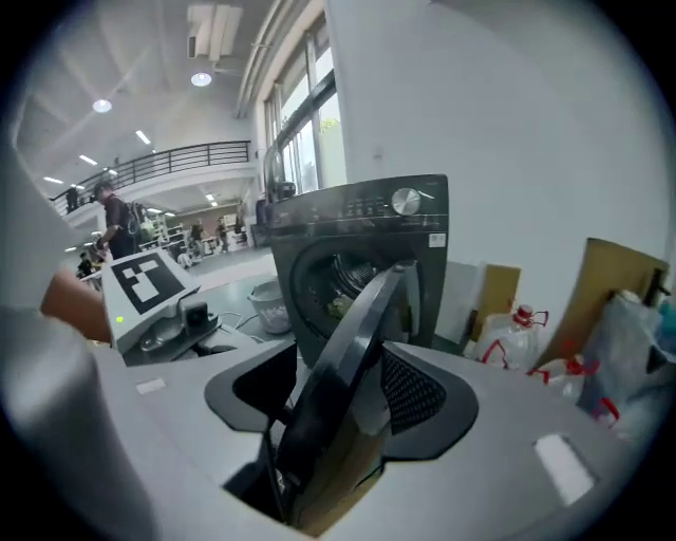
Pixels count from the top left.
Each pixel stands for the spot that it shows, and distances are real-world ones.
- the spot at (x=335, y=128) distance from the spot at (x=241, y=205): 4101 mm
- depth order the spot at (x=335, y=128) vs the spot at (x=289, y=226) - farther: The spot at (x=335, y=128)
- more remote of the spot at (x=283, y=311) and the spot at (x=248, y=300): The spot at (x=248, y=300)
